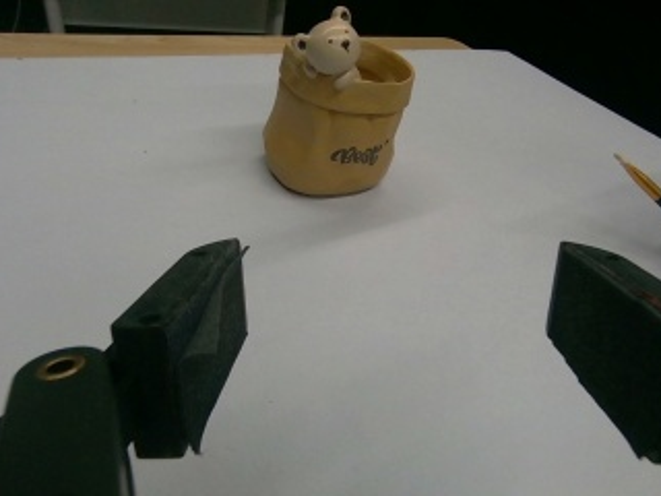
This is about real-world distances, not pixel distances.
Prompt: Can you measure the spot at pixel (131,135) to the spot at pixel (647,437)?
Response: 310 millimeters

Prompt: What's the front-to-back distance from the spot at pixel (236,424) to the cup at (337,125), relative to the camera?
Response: 83 millimeters

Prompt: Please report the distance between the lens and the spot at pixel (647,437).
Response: 70 millimeters

